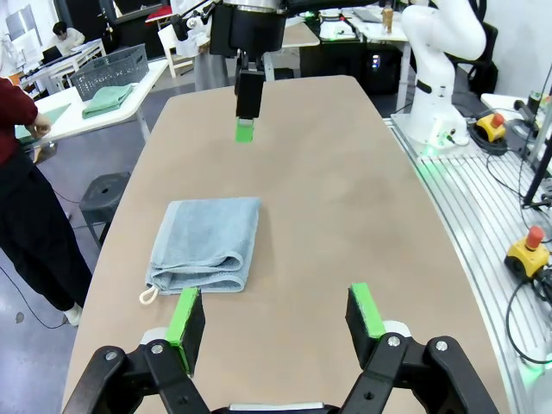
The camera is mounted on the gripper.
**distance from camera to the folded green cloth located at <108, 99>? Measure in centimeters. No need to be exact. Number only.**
95

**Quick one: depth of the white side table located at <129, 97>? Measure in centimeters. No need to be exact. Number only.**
104

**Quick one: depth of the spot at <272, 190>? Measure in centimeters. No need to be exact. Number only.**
57

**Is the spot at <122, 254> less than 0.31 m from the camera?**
nope

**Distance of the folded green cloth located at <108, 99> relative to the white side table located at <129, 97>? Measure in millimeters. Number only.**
101

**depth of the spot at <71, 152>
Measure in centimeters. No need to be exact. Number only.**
261

